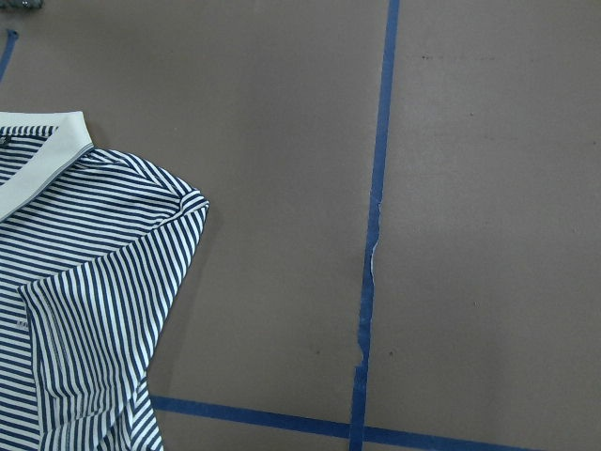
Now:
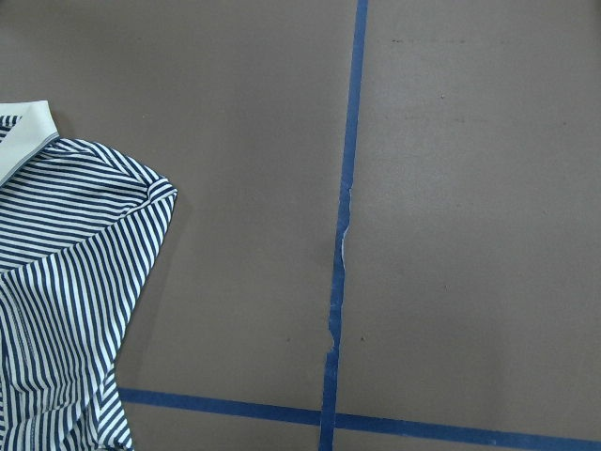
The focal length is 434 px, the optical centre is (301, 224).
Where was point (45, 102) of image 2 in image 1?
[80, 113]
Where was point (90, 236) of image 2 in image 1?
[124, 245]
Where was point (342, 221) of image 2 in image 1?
[371, 235]
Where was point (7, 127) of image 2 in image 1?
[43, 137]
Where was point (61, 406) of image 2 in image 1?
[95, 412]
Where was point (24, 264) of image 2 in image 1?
[60, 272]
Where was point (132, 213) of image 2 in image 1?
[165, 224]
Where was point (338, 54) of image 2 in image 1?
[368, 70]
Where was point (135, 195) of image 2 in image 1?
[168, 206]
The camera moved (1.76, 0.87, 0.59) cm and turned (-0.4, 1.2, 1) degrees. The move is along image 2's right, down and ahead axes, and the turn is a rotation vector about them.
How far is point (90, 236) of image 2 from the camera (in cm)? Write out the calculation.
In image 1: (124, 245)
Lens distortion: small
With the camera's turn undone = (124, 245) rotated by (0.4, -1.2, -1) degrees = (114, 245)
Shift in x = 114 − 90 = 24 px
Pixels from centre = 114 − 301 = -187 px
Depth = (focal length × move right − pixels from centre × move ahead) / shift = (434 × 1.76 − (-187) × 0.59) / 24 = (763.84 − (-110.33)) / 24 = 874.17 / 24 = 36.4 cm
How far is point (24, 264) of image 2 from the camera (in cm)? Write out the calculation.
In image 1: (60, 272)
Lens distortion: small
With the camera's turn undone = (60, 272) rotated by (0.4, -1.2, -1) degrees = (49, 274)
Shift in x = 49 − 24 = 25 px
Pixels from centre = 49 − 301 = -252 px
Depth = (focal length × move right − pixels from centre × move ahead) / shift = (434 × 1.76 − (-252) × 0.59) / 25 = (763.84 − (-148.68)) / 25 = 912.52 / 25 = 36.5 cm
